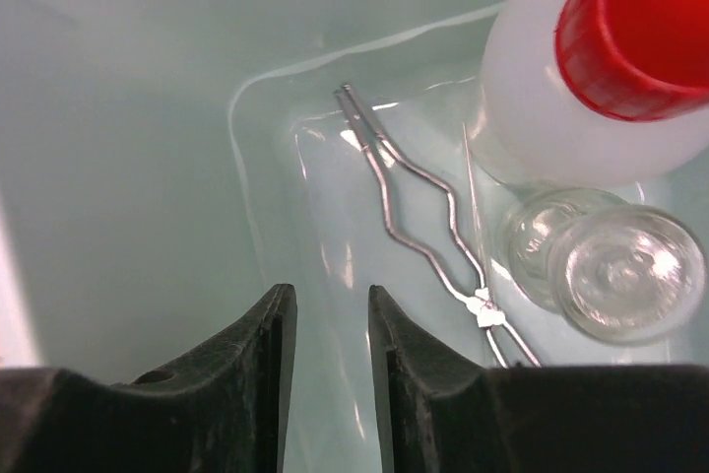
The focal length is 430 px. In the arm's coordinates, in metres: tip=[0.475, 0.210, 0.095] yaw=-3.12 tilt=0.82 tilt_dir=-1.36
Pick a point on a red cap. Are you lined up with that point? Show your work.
Red cap: at (656, 50)
Spot straight below the gripper: (362, 268)
Error right in the picture ≈ 0.068 m
Error up in the picture ≈ 0.053 m
Picture right, in the arm's axes = (cos(yaw), sin(yaw)) = (cos(-3.12), sin(-3.12)) = (-1.000, -0.022)
Picture up, in the arm's axes = (-sin(yaw), cos(yaw)) = (0.022, -1.000)
Move = error right · picture right + error up · picture up = 0.068 · (-1.000, -0.022) + 0.053 · (0.022, -1.000) = (-0.067, -0.054) m
New position = tip + move = (0.475, 0.210) + (-0.067, -0.054) = (0.408, 0.156) m
Length of the move = √((-0.067)² + (-0.054)²) = 0.086 m
Lined up (within 0.02 m)? 0.086 ≥ 0.02, so no
